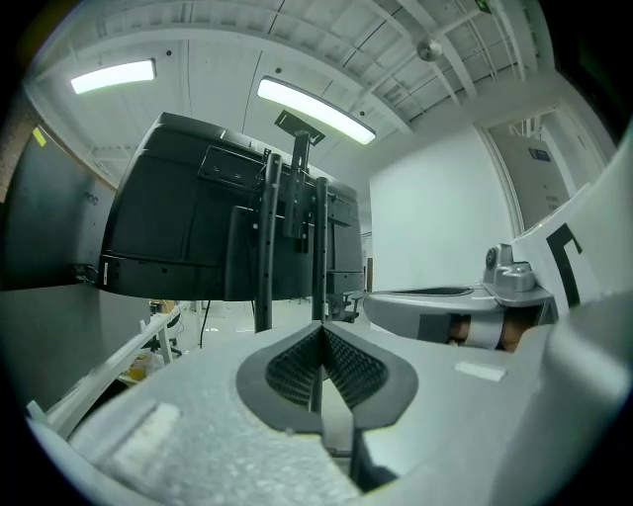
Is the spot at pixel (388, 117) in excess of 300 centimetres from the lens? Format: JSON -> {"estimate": false}
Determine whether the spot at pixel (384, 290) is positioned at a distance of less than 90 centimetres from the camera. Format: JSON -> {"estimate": false}
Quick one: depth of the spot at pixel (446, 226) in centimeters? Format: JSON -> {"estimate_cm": 105}
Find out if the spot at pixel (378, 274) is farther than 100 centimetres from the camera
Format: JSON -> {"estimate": true}
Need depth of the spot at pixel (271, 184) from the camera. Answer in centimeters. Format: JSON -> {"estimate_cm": 43}
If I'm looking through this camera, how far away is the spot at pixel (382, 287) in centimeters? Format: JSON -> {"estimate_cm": 160}
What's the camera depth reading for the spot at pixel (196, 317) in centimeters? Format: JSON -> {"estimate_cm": 201}
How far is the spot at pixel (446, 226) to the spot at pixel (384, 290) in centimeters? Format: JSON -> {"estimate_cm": 91}
